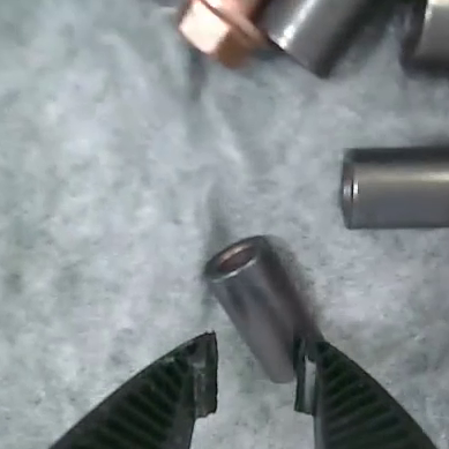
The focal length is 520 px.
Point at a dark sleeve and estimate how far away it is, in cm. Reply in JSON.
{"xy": [249, 297], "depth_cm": 13.2}
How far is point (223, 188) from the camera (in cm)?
13.7
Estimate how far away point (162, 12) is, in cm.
11.6
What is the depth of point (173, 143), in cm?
13.0
